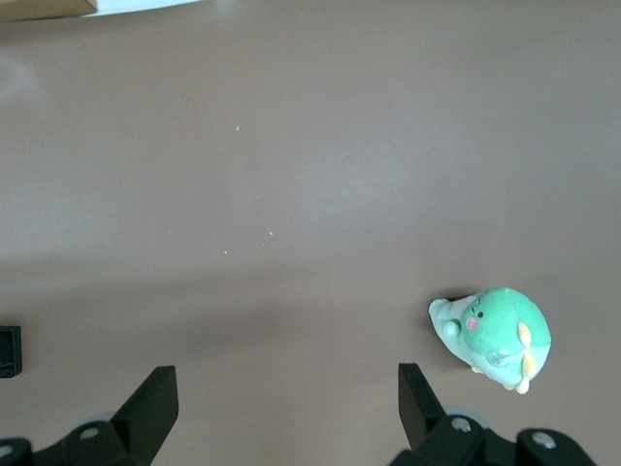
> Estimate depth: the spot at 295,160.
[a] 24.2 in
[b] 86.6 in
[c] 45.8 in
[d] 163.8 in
a
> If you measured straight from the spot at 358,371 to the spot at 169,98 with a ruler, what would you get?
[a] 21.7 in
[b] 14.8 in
a
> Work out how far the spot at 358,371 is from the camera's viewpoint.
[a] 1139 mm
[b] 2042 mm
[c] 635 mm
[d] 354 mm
c
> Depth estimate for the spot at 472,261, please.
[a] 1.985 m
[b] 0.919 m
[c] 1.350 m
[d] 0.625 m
d
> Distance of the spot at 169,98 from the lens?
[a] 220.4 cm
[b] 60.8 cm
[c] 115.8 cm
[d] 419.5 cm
b
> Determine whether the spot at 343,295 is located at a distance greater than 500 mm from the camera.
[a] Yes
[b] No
a
